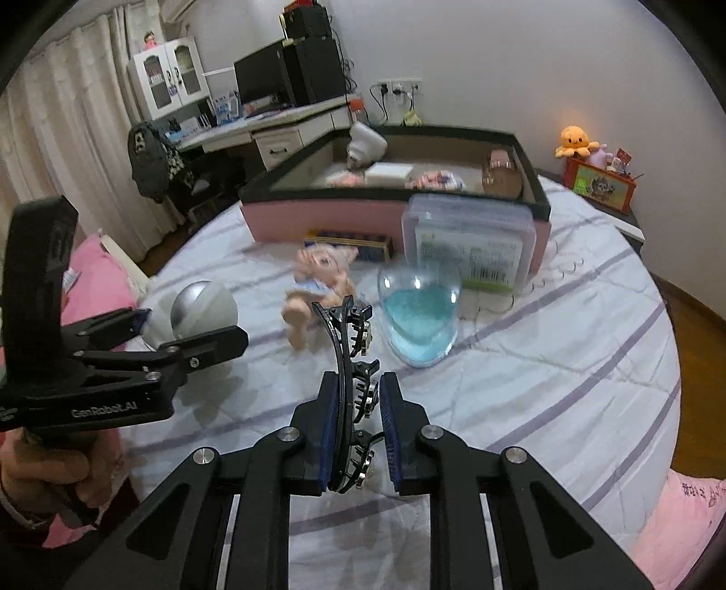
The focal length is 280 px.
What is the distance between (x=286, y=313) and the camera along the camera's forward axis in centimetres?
16.2

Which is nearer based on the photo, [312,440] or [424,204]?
[312,440]

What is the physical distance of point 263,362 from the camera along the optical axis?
0.581 ft

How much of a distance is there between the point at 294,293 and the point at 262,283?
0.258 feet

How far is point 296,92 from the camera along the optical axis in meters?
1.034

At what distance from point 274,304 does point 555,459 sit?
217mm

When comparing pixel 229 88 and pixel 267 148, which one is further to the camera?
pixel 229 88

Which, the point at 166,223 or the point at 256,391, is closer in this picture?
the point at 256,391

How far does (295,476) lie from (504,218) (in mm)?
173

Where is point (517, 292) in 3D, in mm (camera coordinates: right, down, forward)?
(116, -14, 179)

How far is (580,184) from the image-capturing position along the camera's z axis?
0.788 metres

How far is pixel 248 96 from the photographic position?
133.9 cm

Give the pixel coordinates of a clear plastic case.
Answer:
(472, 240)

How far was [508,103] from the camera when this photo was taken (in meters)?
0.871

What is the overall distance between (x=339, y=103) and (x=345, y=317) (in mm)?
1449

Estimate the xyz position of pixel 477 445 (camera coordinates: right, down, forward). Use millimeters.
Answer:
(60, 68, 121)

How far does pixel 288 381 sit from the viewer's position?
0.165m

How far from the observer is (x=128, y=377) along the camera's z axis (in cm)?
8.3
